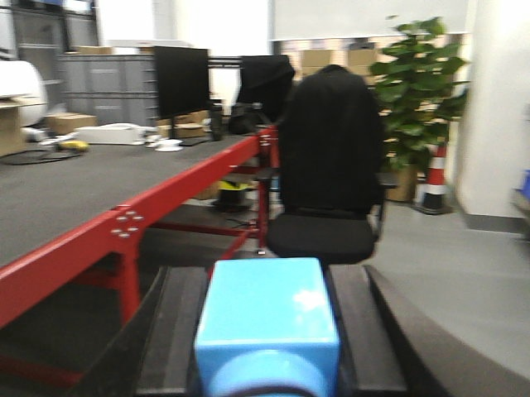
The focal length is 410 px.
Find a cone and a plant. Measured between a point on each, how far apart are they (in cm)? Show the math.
Cone: pixel (435, 179), depth ≈ 309.3 cm
Plant: pixel (417, 90), depth ≈ 306.3 cm
Gap across the image ≈ 67.5 cm
Depth gap = 309.3 - 306.3 = 3.0 cm
Total distance = √(gap across the image² + depth gap²) = √(67.5² + 3.0²) = 67.6 cm
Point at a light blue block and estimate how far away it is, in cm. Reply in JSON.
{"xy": [267, 318], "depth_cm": 8.6}
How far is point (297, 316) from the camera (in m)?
0.088
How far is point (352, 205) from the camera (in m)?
2.039
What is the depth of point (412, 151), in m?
3.095
